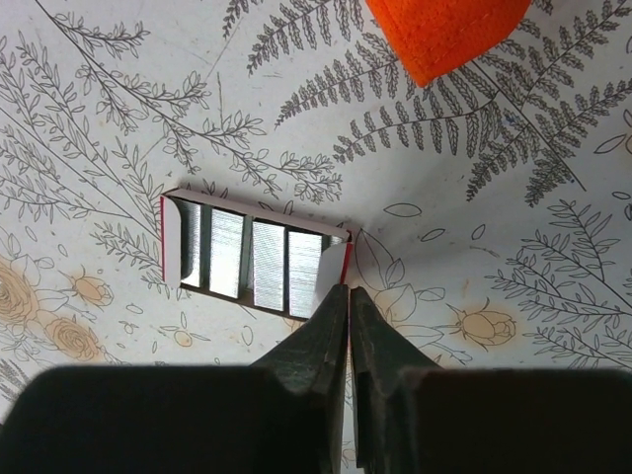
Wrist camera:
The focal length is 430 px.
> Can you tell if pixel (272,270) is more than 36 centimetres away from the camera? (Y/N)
N
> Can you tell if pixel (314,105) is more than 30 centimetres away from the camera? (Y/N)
N
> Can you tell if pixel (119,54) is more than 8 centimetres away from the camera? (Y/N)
Y
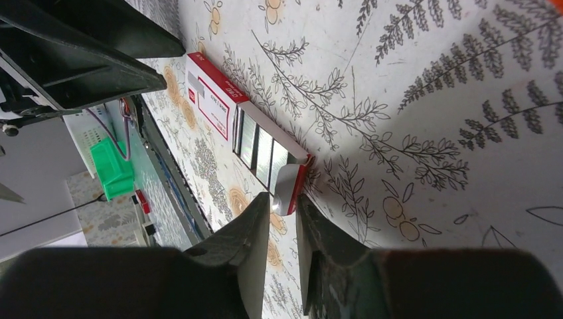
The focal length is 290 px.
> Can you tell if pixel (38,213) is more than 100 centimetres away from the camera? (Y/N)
Y
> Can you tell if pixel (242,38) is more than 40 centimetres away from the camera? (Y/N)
N
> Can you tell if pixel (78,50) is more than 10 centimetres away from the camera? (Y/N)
Y
